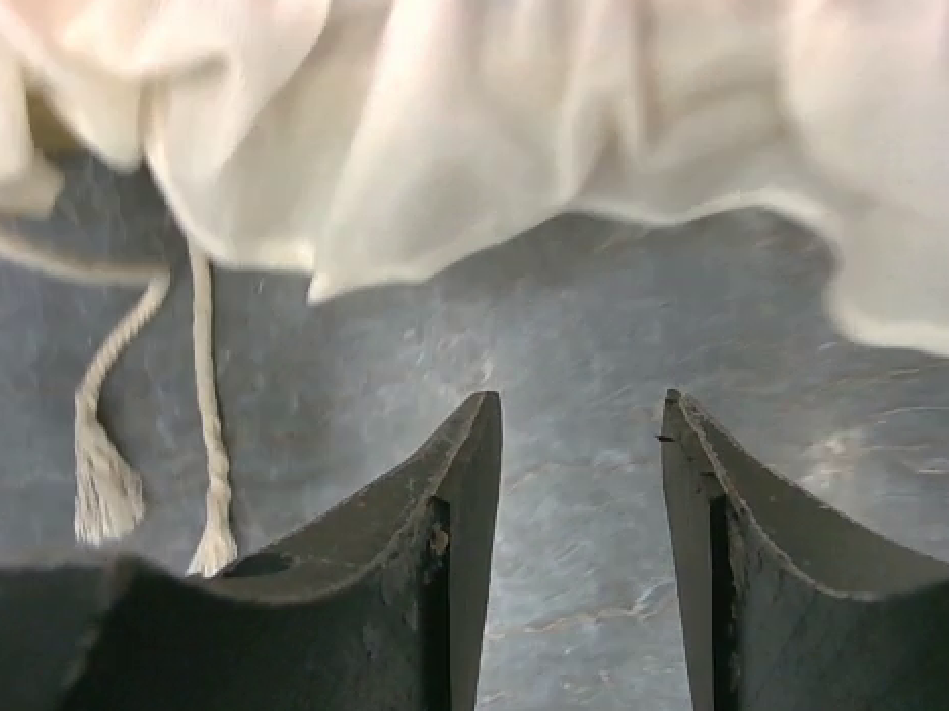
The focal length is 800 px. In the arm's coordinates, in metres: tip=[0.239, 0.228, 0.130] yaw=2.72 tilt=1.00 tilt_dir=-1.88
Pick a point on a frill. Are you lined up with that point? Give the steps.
Frill: pixel (605, 136)
Where the gripper would land if it went straight down: (644, 409)
Gap right in the image ≈ 0.001 m
Gap up in the image ≈ 0.063 m
Image right, in the arm's axes = (cos(yaw), sin(yaw)) = (cos(2.72), sin(2.72)) = (-0.912, 0.409)
Image up, in the arm's axes = (-sin(yaw), cos(yaw)) = (-0.409, -0.912)
Move = gap right × image right + gap up × image up = 0.001 × (-0.912, 0.409) + 0.063 × (-0.409, -0.912) = (-0.027, -0.057) m
Goal = tip + move = (0.239, 0.228) + (-0.027, -0.057) = (0.212, 0.171) m
Distance to move = √((-0.027)² + (-0.057)²) = 0.063 m
Lined up (within 0.02 m)? 0.063 ≥ 0.02, so no
